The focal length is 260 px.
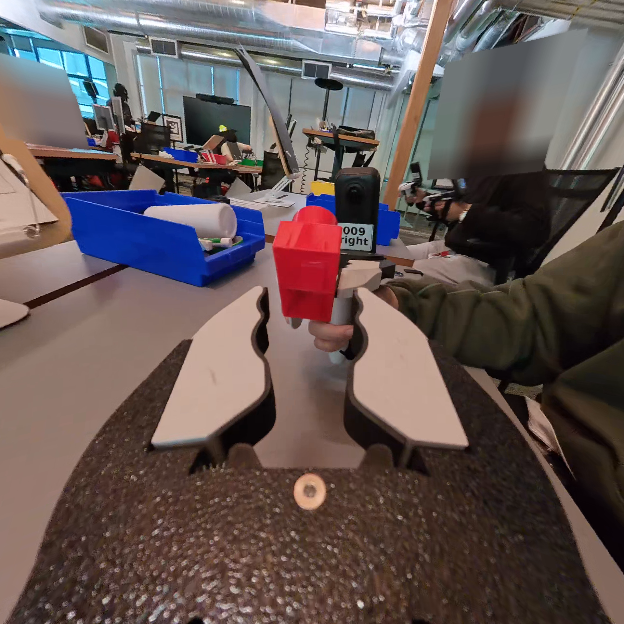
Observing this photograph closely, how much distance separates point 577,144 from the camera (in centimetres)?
282.7

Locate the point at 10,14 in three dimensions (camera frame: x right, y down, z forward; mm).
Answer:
(-5124, -5063, 4450)

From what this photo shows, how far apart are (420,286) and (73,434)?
14.45 inches

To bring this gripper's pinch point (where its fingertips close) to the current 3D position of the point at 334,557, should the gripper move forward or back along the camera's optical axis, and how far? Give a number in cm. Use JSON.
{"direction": "back", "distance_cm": 10.2}

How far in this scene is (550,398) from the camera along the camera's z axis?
1.008ft

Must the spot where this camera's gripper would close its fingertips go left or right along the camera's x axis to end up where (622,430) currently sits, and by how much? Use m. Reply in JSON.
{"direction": "right", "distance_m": 0.268}

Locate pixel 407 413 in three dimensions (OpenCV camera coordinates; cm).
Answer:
(2.4, 2.6, 6.7)

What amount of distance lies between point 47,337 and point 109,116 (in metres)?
4.93

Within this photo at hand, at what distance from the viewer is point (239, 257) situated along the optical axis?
0.49 metres

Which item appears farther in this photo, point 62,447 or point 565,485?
point 565,485

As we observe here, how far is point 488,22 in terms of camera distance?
2.89 metres

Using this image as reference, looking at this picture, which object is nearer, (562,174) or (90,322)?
(90,322)

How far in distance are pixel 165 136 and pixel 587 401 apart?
185.45 inches

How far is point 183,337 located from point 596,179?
1.53 metres

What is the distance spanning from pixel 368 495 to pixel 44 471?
24.1cm

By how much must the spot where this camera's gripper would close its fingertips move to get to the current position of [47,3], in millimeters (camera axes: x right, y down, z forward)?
(-4601, -5372, 4419)

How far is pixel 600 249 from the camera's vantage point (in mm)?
295

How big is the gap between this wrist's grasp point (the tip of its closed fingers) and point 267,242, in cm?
63.5

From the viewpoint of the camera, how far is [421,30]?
11.868 feet

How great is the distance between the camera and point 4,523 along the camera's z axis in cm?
15.1

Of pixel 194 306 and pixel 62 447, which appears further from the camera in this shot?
pixel 194 306

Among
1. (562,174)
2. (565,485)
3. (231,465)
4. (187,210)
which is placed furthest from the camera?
(562,174)

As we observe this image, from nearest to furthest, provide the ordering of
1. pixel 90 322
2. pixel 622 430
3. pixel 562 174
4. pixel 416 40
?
pixel 622 430, pixel 90 322, pixel 562 174, pixel 416 40

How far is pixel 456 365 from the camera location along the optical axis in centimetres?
8.2

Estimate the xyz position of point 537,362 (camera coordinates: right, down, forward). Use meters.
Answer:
(0.290, 0.066, 0.338)

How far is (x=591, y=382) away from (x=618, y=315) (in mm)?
75

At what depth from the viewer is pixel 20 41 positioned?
4878 millimetres
